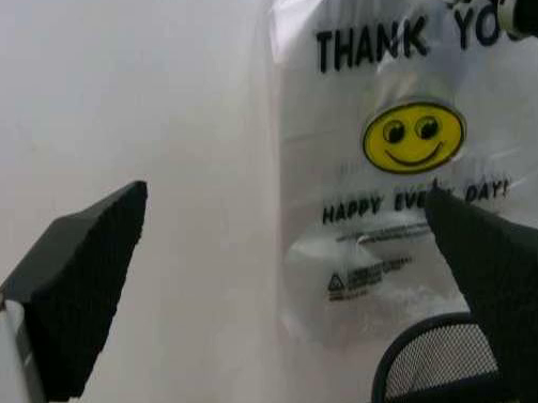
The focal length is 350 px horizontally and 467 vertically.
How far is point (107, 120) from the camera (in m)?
0.356
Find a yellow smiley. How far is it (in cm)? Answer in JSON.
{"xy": [414, 137], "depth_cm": 38.5}
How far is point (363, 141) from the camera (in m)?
0.383
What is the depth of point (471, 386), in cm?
53.6
